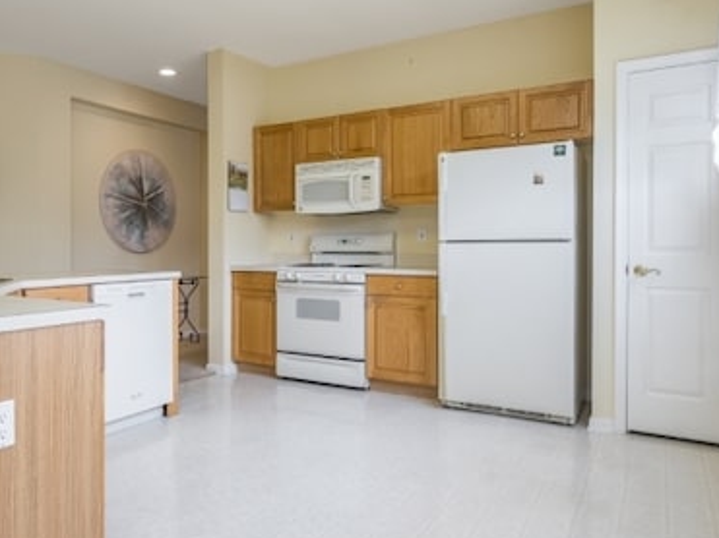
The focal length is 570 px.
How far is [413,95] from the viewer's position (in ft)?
14.8

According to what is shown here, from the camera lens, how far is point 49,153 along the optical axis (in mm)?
4545

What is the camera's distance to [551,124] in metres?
3.72

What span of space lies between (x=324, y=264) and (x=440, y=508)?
270 centimetres

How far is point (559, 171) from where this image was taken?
3477 millimetres

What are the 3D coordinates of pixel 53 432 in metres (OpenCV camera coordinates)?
(-0.78, 0.42, 1.34)

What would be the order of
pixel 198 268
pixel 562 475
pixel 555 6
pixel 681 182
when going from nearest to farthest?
pixel 562 475, pixel 681 182, pixel 555 6, pixel 198 268

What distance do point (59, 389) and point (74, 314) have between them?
197 mm

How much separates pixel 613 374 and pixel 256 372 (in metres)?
2.59

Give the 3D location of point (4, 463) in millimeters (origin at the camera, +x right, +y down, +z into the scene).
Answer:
(-833, 458, 1220)

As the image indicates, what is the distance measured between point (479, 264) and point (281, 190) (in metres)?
1.82

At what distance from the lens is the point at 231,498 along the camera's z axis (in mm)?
2265

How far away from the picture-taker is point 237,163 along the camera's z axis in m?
4.63

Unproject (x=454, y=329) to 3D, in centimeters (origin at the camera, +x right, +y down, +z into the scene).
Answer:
(58, 39, 375)

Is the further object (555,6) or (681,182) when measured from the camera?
(555,6)

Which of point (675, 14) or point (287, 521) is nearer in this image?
point (287, 521)

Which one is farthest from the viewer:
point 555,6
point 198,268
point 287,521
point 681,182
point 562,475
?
point 198,268

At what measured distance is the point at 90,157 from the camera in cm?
513

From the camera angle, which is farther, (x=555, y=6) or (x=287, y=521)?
(x=555, y=6)

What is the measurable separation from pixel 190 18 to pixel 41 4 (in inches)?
38.7

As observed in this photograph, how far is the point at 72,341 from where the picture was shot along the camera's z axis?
1.39 m

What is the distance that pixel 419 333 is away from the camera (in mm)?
3982

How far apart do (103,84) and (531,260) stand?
410 cm
